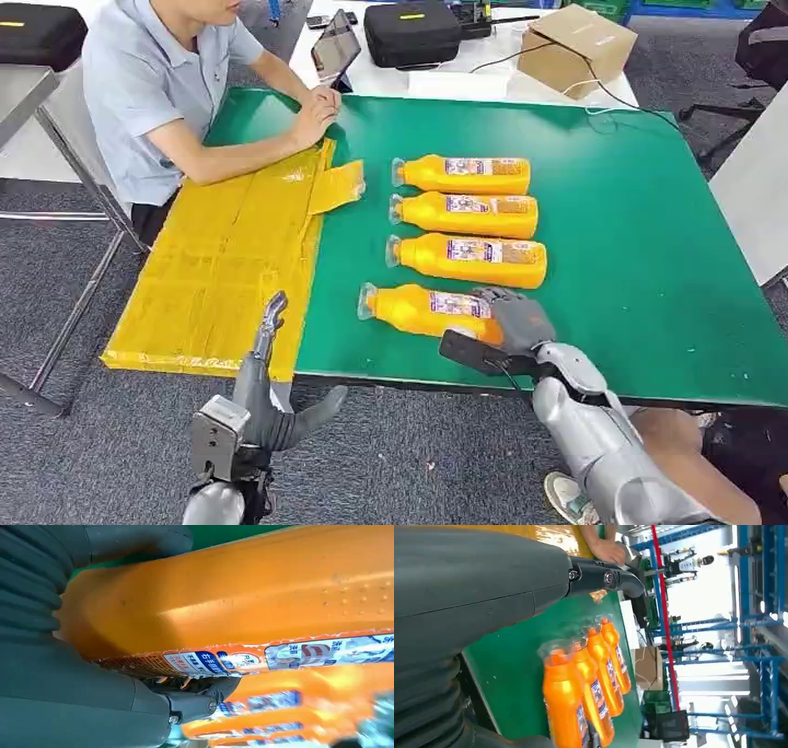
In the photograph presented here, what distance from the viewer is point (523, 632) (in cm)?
35.2

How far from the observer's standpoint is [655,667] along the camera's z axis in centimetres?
106.2

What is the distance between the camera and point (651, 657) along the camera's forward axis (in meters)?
1.075
